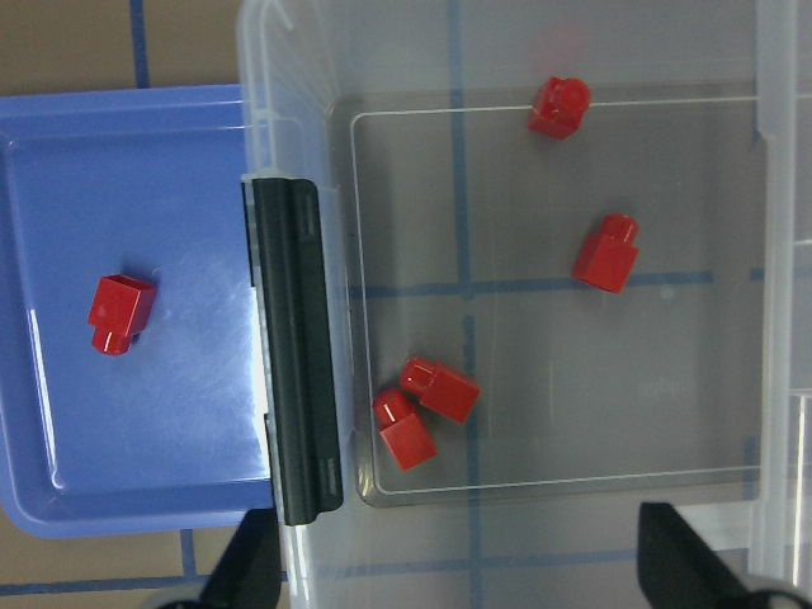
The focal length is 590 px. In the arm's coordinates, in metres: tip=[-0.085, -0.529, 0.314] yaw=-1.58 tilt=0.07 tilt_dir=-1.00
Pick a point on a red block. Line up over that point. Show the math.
Red block: at (447, 392)
Where the gripper would land: (405, 351)
Error right in the picture ≈ 0.028 m
Error up in the picture ≈ -0.027 m
Picture right, in the arm's axes = (cos(yaw), sin(yaw)) = (cos(-1.58), sin(-1.58)) = (-0.009, -1.000)
Picture up, in the arm's axes = (-sin(yaw), cos(yaw)) = (1.000, -0.009)
Move = error right · picture right + error up · picture up = 0.028 · (-0.009, -1.000) + (-0.027) · (1.000, -0.009) = (-0.027, -0.028) m
New position = tip + move = (-0.085, -0.529) + (-0.027, -0.028) = (-0.112, -0.557) m
Length of the move = √((-0.027)² + (-0.028)²) = 0.039 m
Lined up already (within 0.02 m)? 0.039 ≥ 0.02, so no
